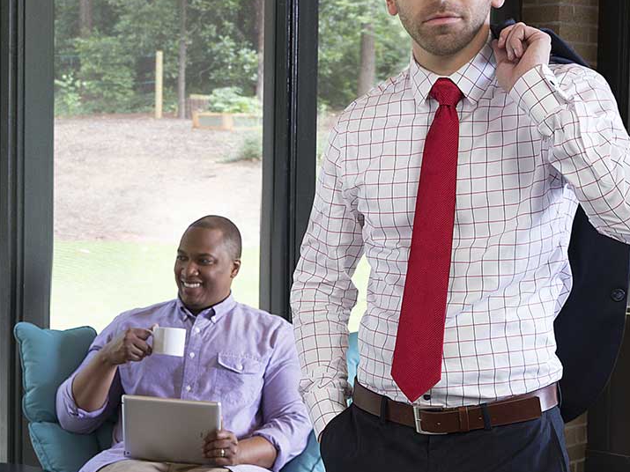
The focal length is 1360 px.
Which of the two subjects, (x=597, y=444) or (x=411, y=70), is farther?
(x=597, y=444)

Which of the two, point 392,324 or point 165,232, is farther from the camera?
point 165,232

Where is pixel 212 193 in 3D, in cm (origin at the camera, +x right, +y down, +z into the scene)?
(-37, -15, 492)

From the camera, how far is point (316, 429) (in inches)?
92.8

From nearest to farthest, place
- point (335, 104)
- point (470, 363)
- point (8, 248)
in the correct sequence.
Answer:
point (470, 363), point (8, 248), point (335, 104)

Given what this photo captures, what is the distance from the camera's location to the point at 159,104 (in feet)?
15.5

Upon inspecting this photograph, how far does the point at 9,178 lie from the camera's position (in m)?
4.24

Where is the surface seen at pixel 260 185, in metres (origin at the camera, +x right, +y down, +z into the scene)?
(-0.21, -0.19, 5.11)

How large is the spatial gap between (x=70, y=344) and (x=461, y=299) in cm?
219

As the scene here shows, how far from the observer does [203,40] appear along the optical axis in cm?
488

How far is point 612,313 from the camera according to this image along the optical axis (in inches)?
87.5

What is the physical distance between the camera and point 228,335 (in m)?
3.94

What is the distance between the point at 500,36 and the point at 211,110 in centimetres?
290

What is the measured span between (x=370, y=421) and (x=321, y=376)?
0.19m

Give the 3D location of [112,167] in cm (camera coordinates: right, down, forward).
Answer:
(-69, -23, 457)

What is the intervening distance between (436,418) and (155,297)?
2720mm

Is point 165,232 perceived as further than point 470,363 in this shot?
Yes

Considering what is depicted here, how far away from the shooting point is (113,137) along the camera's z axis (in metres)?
4.57

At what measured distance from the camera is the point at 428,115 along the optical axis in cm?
221

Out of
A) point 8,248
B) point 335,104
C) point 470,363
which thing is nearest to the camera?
point 470,363

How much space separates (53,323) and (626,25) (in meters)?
3.05

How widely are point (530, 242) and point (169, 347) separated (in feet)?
5.69

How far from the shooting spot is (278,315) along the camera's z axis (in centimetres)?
507
